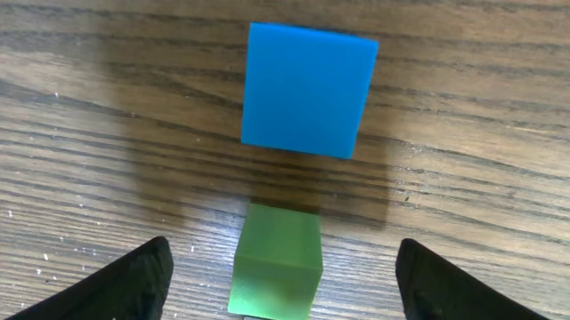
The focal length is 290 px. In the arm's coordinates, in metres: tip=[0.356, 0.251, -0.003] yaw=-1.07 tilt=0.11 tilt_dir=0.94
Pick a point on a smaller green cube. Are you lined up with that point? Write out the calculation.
Smaller green cube: at (277, 272)
Where the gripper would land: (284, 252)
Offset right in the image ≈ -0.001 m
Offset up in the image ≈ 0.005 m, after correcting for the viewing angle (in raw pixels, the point is below the landing spot)
Image right, in the arm's axes = (cos(yaw), sin(yaw)) = (cos(-1.07), sin(-1.07)) = (0.480, -0.877)
Image up, in the arm's axes = (-sin(yaw), cos(yaw)) = (0.877, 0.480)
Move = offset right * image right + offset up * image up = -0.001 * (0.480, -0.877) + 0.005 * (0.877, 0.480) = (0.004, 0.003) m
Target = tip + move = (0.356, 0.251) + (0.004, 0.003) = (0.360, 0.254) m
Length of the move = sqrt(0.004^2 + 0.003^2) = 0.005 m
Lined up (within 0.02 m)? 0.005 < 0.02, so yes
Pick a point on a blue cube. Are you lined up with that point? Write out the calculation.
Blue cube: at (310, 89)
Where the gripper would land: (284, 252)
Offset right in the image ≈ 0.006 m
Offset up in the image ≈ 0.056 m
Image right, in the arm's axes = (cos(yaw), sin(yaw)) = (cos(-1.07), sin(-1.07)) = (0.480, -0.877)
Image up, in the arm's axes = (-sin(yaw), cos(yaw)) = (0.877, 0.480)
Move = offset right * image right + offset up * image up = 0.006 * (0.480, -0.877) + 0.056 * (0.877, 0.480) = (0.052, 0.022) m
Target = tip + move = (0.356, 0.251) + (0.052, 0.022) = (0.408, 0.273) m
Length of the move = sqrt(0.052^2 + 0.022^2) = 0.056 m
Lined up (within 0.02 m)? 0.056 >= 0.02, so no
